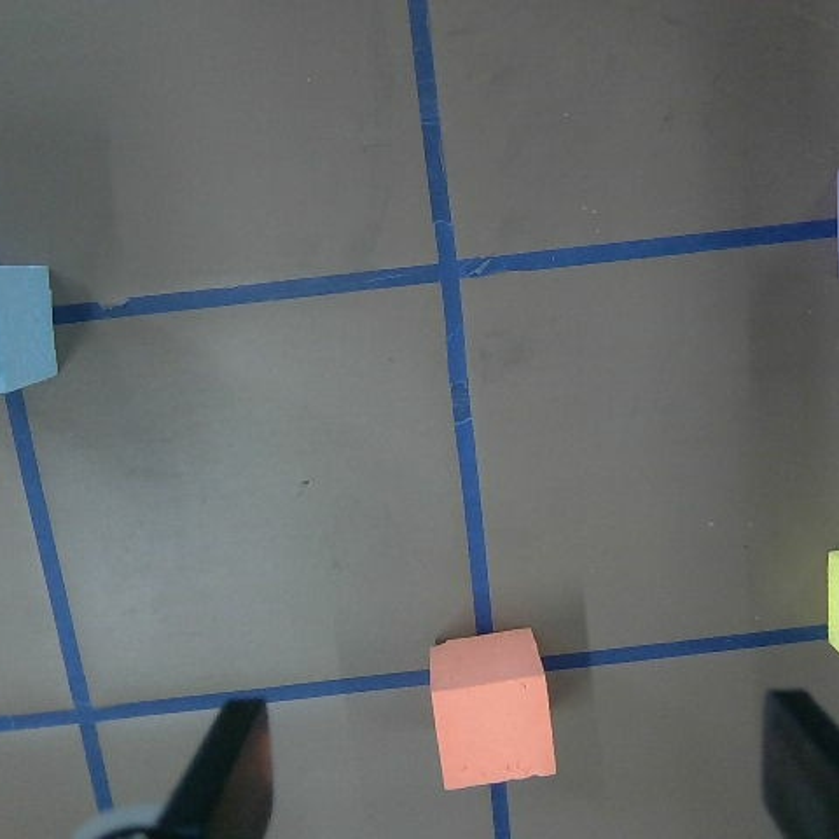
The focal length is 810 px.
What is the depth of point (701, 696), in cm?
49.9
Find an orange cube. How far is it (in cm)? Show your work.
Pixel: (488, 677)
Opposite edges: (481, 636), (501, 780)
Span in pixels = √((501 - 481)² + (780 - 636)²) = 145 px
Actual span ≈ 7.7 cm
Distance from the camera = focal length · actual span / span in pixels = 810 · 7.7 / 145 = 43.0 cm
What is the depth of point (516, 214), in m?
0.44
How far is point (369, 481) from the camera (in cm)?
46.6
